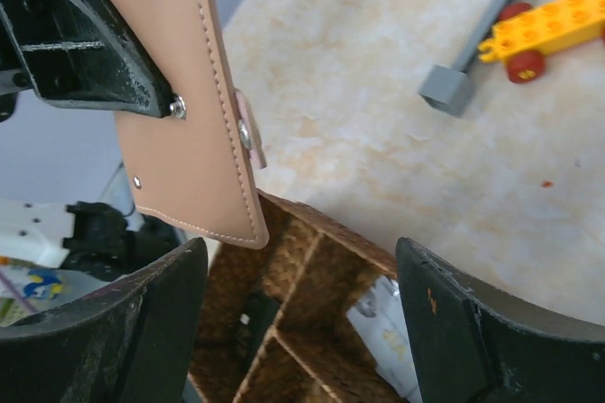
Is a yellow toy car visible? Yes.
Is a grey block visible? Yes.
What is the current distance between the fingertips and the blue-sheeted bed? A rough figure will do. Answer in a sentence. No blue-sheeted bed in view, so I can't say.
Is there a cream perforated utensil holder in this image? No.
